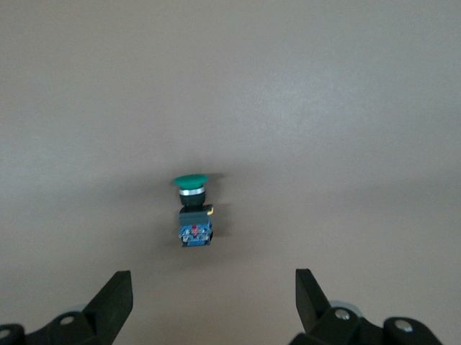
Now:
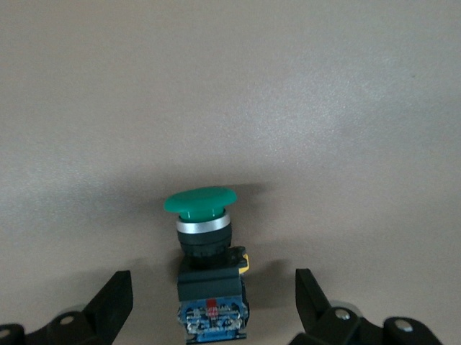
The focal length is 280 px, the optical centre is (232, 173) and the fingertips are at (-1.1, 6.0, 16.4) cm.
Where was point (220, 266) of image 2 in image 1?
[199, 210]
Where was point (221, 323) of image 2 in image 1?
[198, 237]
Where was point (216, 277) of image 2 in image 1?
[197, 216]
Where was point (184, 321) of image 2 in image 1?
[181, 236]
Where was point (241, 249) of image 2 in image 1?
[210, 205]
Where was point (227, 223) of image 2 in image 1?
[203, 191]
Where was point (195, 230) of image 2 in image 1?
[187, 193]
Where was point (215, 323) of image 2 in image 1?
[195, 237]
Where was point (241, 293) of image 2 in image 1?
[209, 223]
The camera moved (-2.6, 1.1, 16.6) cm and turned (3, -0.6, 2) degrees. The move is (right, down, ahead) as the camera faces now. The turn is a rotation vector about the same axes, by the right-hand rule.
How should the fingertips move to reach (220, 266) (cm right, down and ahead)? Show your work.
Match in image 1: (199, 210)
Lens distortion: small
Corrected for the turn = (199, 210) rotated by (-3, 0.6, -2) degrees = (203, 226)
Parallax in y = 226 - 266 = -40 px
Pixels from centre = 226 - 173 = 53 px
Depth = (focal length * move down - pixels from centre * move ahead) / parallax = (280 * 1.1 - 53 * 16.6) / (-40) = (308 - 879.8) / (-40) = -571.8 / (-40) = 14.3 cm
Right of the camera = (x - centre x) * depth / focal length = (220 - 232) * 14.3 / 280 = -0.6 cm
Down from the camera = (y - centre y) * depth / focal length = (266 - 173) * 14.3 / 280 = 4.7 cm
From the fingertips = (right, down, depth) - fingertips = (-0.6, 4.7, 14.3) - (-1.1, 6.0, 16.4) = (0.5, -1.3, -2.1) cm
Would the fingertips close on that exact spot? maybe
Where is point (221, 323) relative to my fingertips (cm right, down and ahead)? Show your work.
Match in image 1: (198, 237)
Lens distortion: small
Corrected for the turn = (198, 237) rotated by (-3, 0.6, -2) degrees = (203, 254)
Parallax in y = 254 - 323 = -69 px
Pixels from centre = 254 - 173 = 81 px
Depth = (focal length * move down - pixels from centre * move ahead) / parallax = (280 * 1.1 - 81 * 16.6) / (-69) = (308 - 1344.6) / (-69) = -1036.6 / (-69) = 15.0 cm
Right of the camera = (x - centre x) * depth / focal length = (221 - 232) * 15.0 / 280 = -0.6 cm
Down from the camera = (y - centre y) * depth / focal length = (323 - 173) * 15.0 / 280 = 8.0 cm
From the fingertips = (right, down, depth) - fingertips = (-0.6, 8.0, 15.0) - (-1.1, 6.0, 16.4) = (0.5, 2.0, -1.4) cm
Would the fingertips close on that exact spot? no
